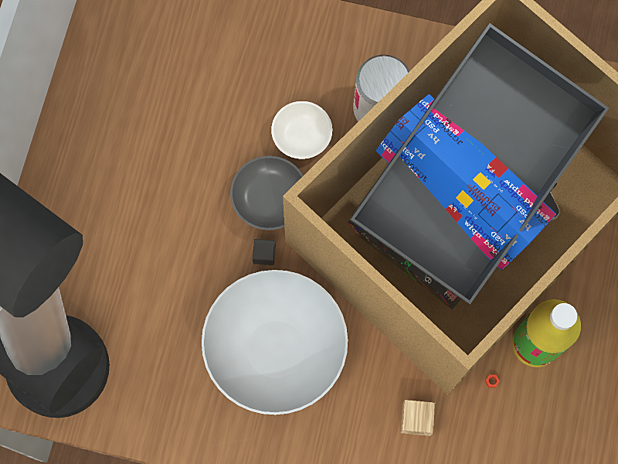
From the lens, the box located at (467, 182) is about 4.9 ft away.
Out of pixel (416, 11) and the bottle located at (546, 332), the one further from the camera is pixel (416, 11).
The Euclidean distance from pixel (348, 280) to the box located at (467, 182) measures 0.7 ft.
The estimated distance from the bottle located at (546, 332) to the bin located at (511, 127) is 0.8 ft.
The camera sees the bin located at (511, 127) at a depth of 5.0 ft.
